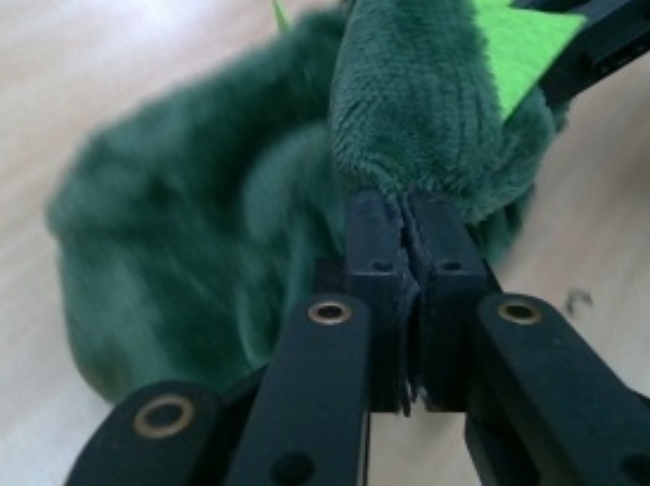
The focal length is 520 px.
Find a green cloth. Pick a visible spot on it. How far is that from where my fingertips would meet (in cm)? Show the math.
Where the fingertips would meet: at (385, 235), depth ≈ 11.4 cm
Green cloth: at (195, 212), depth ≈ 14.5 cm
Ahead = object depth − fingertip depth = 14.5 − 11.4 = 3.1 cm
Right of the fingertips ≈ -5.1 cm
Down from the fingertips ≈ -0.5 cm
Straight-line distance = √(ahead² + right² + down²) = √(3.1² + (-5.1)² + (-0.5)²) = 6.0 cm
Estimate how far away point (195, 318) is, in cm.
12.5
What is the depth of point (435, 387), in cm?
8.2
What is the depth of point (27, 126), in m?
0.208
